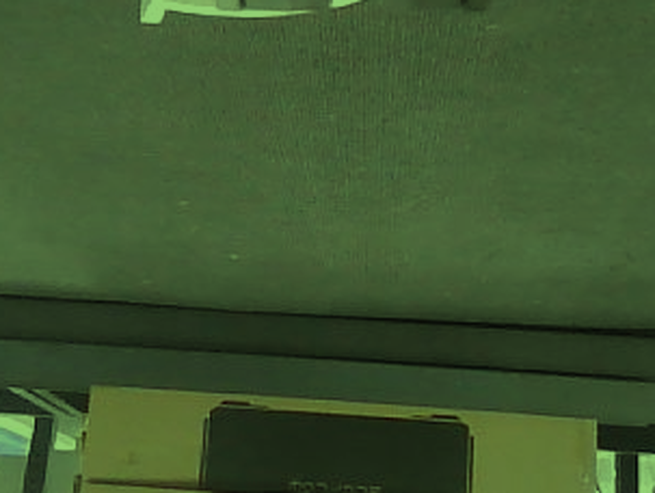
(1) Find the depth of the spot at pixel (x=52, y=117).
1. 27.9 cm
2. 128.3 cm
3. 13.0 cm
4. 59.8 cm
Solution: 4
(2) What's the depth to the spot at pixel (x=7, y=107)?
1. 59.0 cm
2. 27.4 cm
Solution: 1
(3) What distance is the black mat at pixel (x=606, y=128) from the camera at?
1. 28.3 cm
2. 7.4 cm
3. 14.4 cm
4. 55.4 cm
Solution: 4
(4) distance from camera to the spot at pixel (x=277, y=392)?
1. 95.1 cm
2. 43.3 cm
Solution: 1
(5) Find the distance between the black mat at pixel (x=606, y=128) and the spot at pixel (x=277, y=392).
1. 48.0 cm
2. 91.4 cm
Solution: 1
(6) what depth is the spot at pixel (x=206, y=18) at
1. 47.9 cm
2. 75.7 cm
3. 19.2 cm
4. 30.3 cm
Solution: 1
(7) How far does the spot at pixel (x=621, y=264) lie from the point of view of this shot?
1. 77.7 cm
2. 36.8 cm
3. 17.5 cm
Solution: 1
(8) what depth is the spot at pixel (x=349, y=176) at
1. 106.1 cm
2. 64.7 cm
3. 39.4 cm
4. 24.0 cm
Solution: 2
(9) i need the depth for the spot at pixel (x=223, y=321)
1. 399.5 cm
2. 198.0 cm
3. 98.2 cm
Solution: 3
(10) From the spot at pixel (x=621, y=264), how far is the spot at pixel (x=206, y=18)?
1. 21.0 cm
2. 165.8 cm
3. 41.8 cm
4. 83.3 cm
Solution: 3
